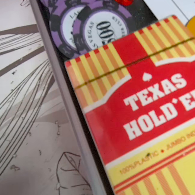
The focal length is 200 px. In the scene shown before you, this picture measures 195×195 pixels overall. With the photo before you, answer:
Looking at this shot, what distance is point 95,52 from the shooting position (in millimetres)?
109

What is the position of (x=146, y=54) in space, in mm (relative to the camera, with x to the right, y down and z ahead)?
(25, -20, 100)

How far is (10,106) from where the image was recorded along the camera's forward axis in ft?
0.500

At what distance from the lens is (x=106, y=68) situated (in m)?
0.102

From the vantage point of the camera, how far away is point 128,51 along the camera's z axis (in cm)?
10.4

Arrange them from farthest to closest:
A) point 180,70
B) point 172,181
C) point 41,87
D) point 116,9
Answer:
point 41,87 > point 116,9 > point 180,70 > point 172,181

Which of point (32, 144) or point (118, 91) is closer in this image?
point (118, 91)

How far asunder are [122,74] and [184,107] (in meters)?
0.033

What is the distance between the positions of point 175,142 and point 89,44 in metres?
0.072

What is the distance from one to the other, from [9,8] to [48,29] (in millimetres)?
100

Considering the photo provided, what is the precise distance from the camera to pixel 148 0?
13.8 cm

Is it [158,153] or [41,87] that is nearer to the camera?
[158,153]

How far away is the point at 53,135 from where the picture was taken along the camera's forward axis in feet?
0.436

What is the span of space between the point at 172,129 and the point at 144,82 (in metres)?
0.025

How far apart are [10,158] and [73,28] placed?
8.1 cm

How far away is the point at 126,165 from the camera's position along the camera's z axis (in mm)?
74

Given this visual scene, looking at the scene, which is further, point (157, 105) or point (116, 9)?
point (116, 9)

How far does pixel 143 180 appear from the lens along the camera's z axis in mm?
70

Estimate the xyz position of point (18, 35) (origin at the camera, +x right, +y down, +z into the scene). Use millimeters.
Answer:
(-62, -46, 188)

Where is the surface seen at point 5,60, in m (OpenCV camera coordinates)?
(-0.068, -0.025, 0.176)

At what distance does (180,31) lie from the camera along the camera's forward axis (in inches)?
4.01

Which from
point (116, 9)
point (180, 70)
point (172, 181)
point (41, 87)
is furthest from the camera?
point (41, 87)

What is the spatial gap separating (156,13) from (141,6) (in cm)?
1.7
